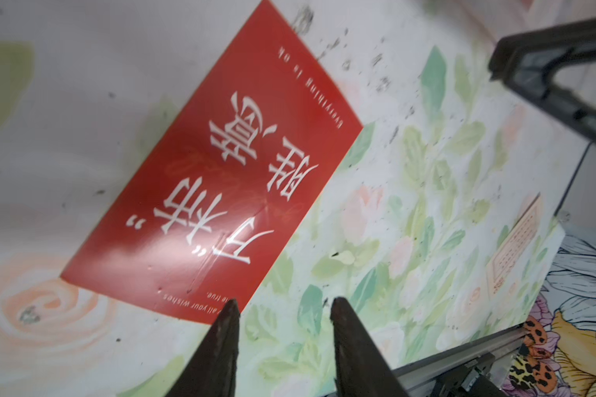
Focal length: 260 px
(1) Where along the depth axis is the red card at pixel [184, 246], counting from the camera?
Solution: around 13.0 centimetres
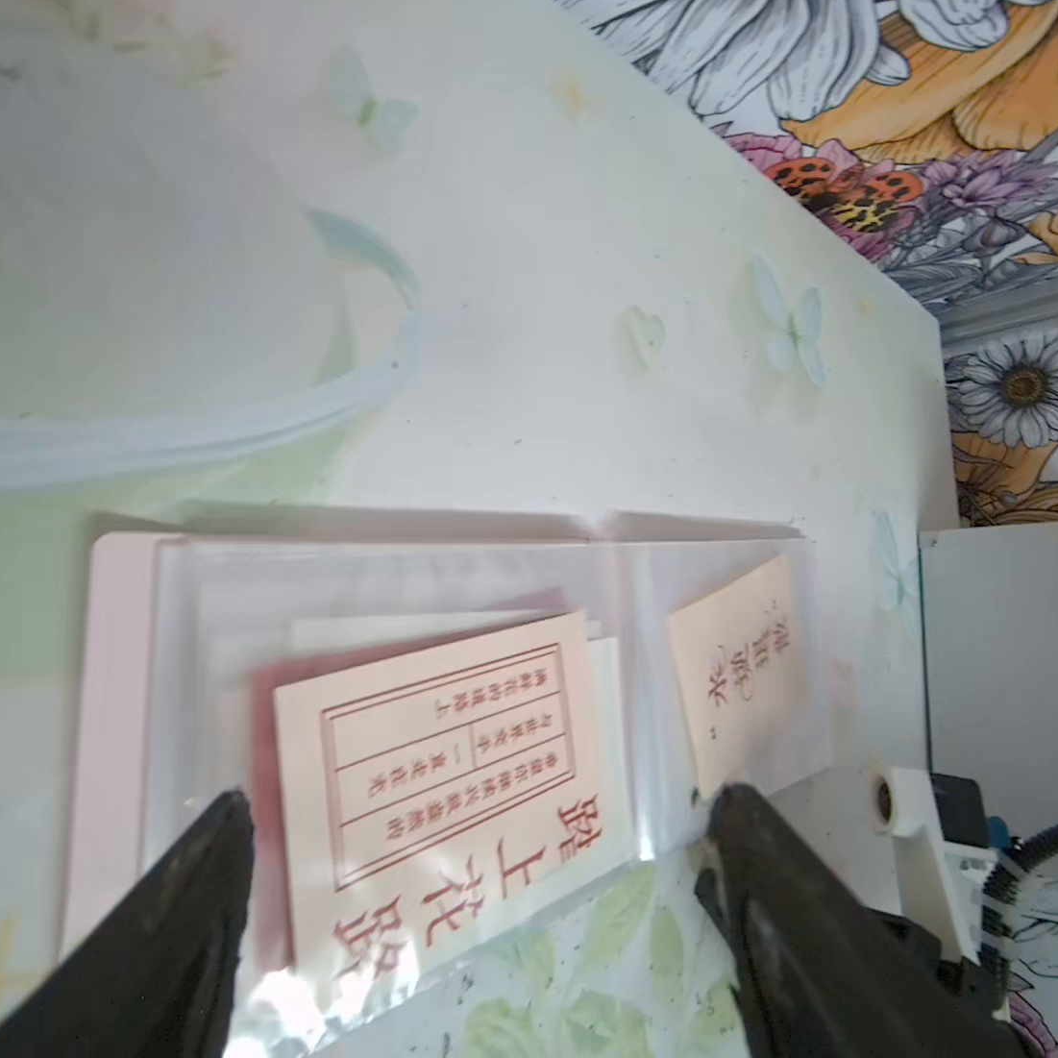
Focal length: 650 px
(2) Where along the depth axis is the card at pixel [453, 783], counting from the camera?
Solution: around 24.6 centimetres
